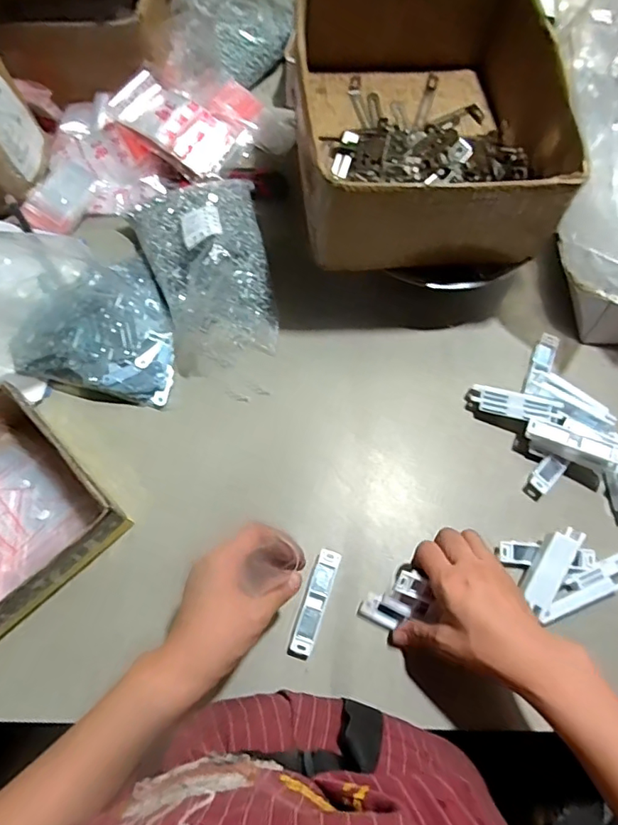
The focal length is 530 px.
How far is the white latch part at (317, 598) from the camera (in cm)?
51.1
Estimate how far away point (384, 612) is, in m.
0.496
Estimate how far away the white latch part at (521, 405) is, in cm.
57.4
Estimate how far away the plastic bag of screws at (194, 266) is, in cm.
60.4
